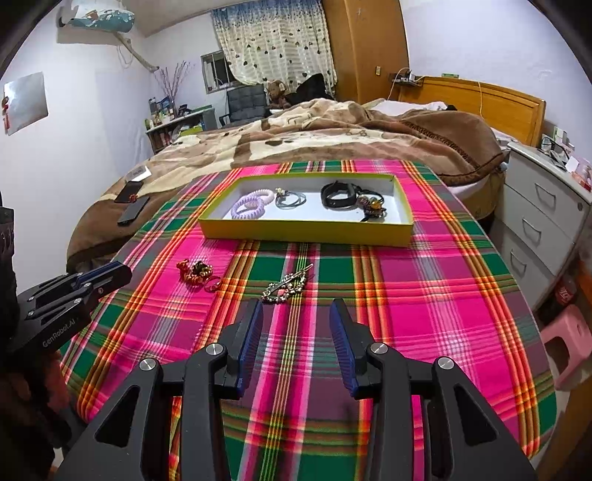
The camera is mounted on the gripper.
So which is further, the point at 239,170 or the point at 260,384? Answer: For the point at 239,170 versus the point at 260,384, the deeper object is the point at 239,170.
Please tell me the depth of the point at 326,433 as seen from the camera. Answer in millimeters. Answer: The z-distance from the camera to the point at 326,433 is 116 mm.
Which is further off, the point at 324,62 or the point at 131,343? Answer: Of the point at 324,62 and the point at 131,343, the one with the larger depth is the point at 324,62.
